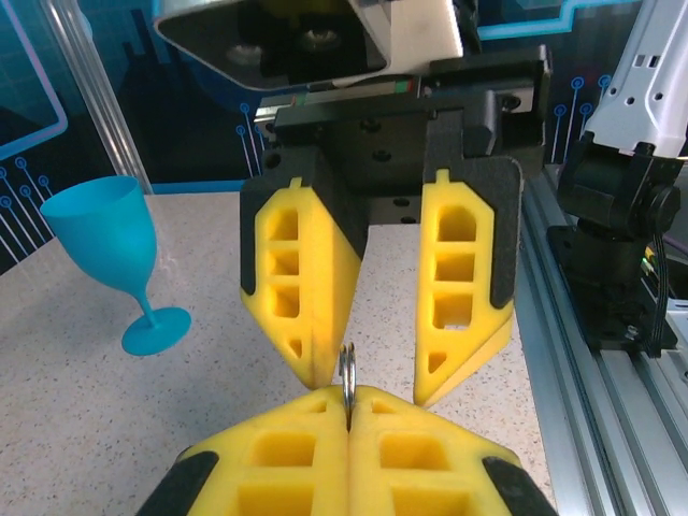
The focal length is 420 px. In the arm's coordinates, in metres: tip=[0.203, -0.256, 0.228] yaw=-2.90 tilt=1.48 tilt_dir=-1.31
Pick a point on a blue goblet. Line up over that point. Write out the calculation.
Blue goblet: pixel (99, 219)
Spot straight below the gripper: below the image
Offset right in the image ≈ -0.217 m
Offset up in the image ≈ 0.242 m
Image right, in the arm's axes = (cos(yaw), sin(yaw)) = (cos(-2.90), sin(-2.90)) = (-0.971, -0.239)
Image up, in the arm's axes = (-sin(yaw), cos(yaw)) = (0.239, -0.971)
Move = offset right * image right + offset up * image up = -0.217 * (-0.971, -0.239) + 0.242 * (0.239, -0.971) = (0.269, -0.183) m
New position = tip + move = (0.203, -0.256) + (0.269, -0.183) = (0.472, -0.439) m
Length of the move = sqrt(0.269^2 + (-0.183)^2) = 0.325 m
Already lined up (within 0.02 m)? 0.325 >= 0.02, so no
